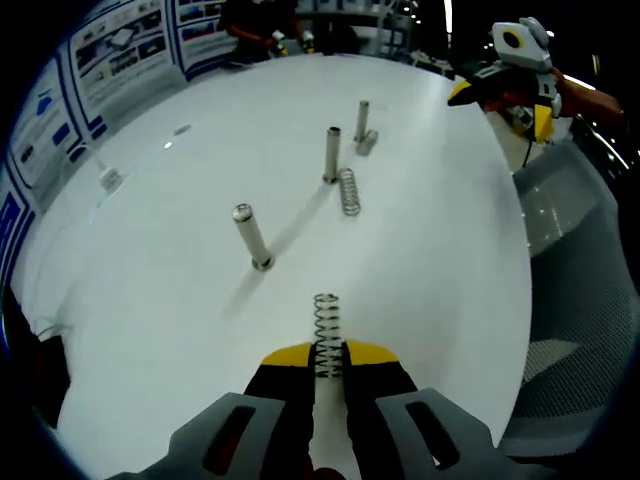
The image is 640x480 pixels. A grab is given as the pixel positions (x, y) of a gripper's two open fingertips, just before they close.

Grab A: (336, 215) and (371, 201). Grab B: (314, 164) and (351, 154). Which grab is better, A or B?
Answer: B

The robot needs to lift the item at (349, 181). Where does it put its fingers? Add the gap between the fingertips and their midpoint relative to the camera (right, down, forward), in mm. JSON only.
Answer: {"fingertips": [[318, 165], [350, 156]], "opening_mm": 35, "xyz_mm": [11, -78, 185]}

